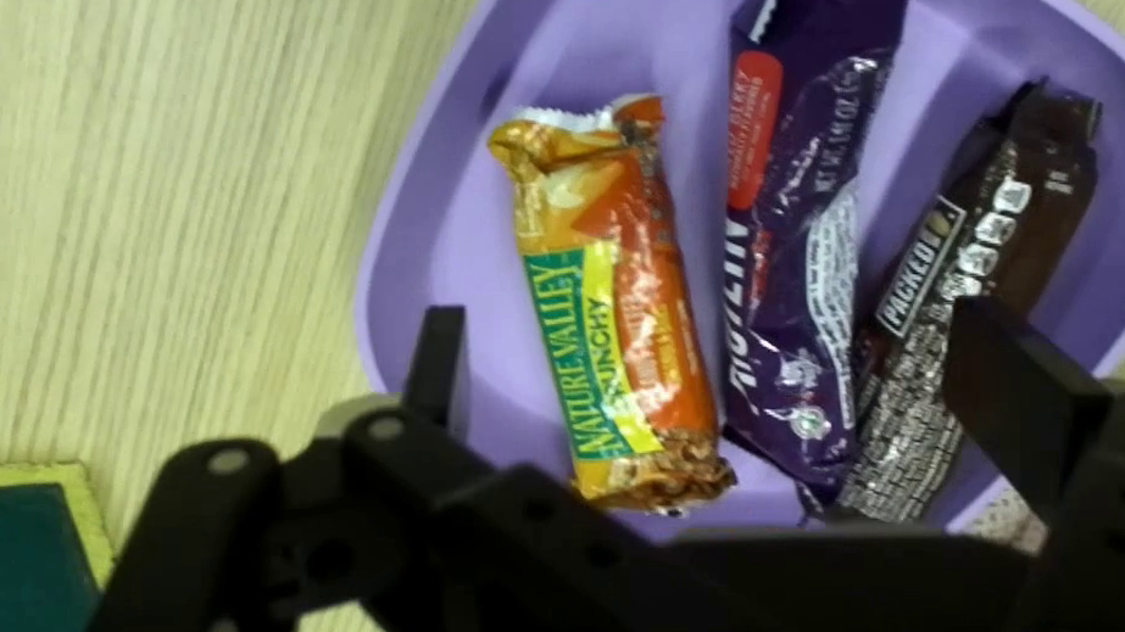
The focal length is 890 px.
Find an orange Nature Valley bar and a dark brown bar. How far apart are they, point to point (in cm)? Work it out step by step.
Orange Nature Valley bar: at (623, 333), depth ≈ 23.1 cm
Dark brown bar: at (1019, 210), depth ≈ 20.9 cm
Difference across the image ≈ 9.6 cm
Depth difference = 23.1 − 20.9 = 2.2 cm
Straight-line distance = √(difference across the image² + depth difference²) = √(9.6² + 2.2²) = 9.8 cm
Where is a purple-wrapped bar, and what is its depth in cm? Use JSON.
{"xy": [807, 210], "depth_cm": 20.8}
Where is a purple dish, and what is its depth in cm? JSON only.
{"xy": [595, 38], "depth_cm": 22.9}
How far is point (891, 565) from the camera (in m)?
0.089
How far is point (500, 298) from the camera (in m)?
0.261
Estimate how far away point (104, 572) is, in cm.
30.4
